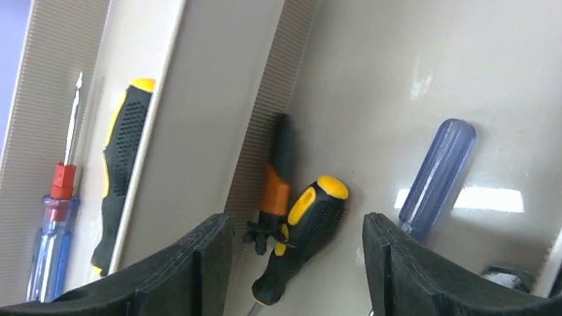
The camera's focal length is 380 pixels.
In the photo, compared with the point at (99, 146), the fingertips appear lower.
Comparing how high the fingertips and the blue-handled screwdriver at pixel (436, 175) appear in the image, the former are lower.
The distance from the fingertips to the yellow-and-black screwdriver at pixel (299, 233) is 4.2 cm.
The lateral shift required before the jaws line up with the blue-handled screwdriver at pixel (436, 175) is 5.8 cm right.
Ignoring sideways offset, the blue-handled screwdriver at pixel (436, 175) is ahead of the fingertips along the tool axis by 2.2 cm.
